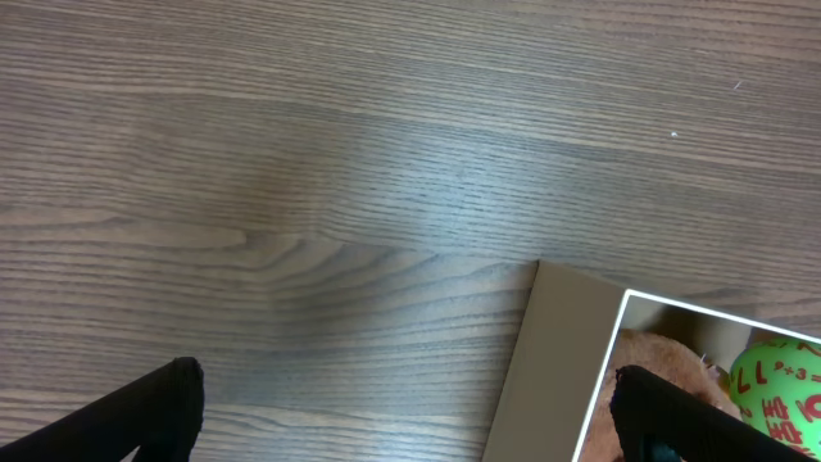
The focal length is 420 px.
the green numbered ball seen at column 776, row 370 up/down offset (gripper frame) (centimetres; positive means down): 9.7
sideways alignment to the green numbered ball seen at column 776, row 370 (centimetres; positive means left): -20.3
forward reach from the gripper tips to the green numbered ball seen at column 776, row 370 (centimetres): 10.1
